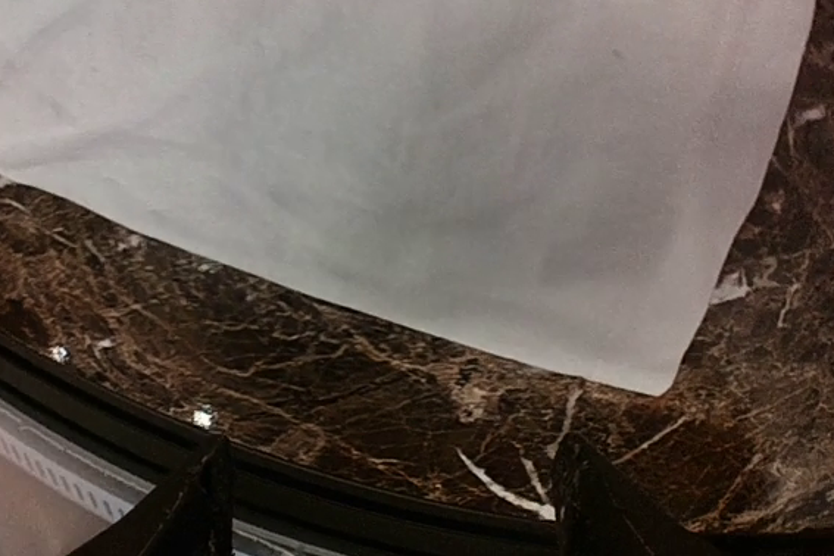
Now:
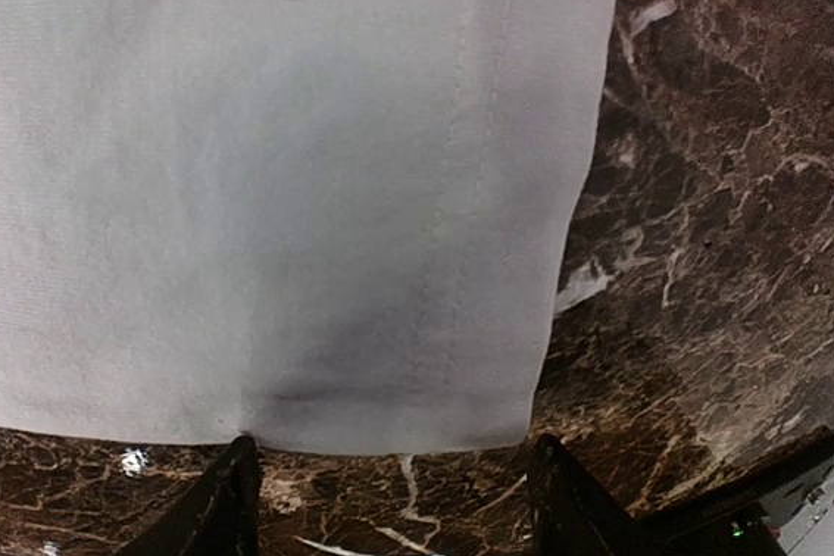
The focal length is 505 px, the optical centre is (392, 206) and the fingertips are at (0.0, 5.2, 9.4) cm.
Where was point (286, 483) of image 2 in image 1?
[480, 392]
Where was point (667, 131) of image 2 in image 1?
[804, 195]
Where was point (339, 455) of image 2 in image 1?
[533, 373]
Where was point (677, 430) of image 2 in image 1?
[762, 448]
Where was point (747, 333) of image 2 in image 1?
[833, 377]
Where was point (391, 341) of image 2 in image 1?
[604, 286]
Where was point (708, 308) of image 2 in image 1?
[808, 341]
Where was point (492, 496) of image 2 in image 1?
[615, 455]
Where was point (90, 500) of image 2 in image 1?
[304, 375]
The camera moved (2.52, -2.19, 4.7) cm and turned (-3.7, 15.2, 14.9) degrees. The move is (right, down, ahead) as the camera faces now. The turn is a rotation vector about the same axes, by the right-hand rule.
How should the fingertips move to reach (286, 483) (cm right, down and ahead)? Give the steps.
In image 1: (480, 392)
Lens distortion: too large to triangulate
Depth by eye ~ 10.5 cm
Right of the camera ~ -2.5 cm
Down from the camera ~ 6.5 cm
Offset = (right, down, depth) - fingertips = (-2.5, 6.5, 10.5) - (0.0, 5.2, 9.4) = (-2.5, 1.3, 1.1) cm
Would the fingertips close on that exact spot? maybe
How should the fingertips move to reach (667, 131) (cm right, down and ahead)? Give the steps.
In image 1: (804, 195)
Lens distortion: too large to triangulate
Depth by eye ~ 8.4 cm
Right of the camera ~ 5.1 cm
Down from the camera ~ -1.4 cm
Offset = (right, down, depth) - fingertips = (5.1, -1.4, 8.4) - (0.0, 5.2, 9.4) = (5.1, -6.6, -1.0) cm
Would the fingertips close on that exact spot? no
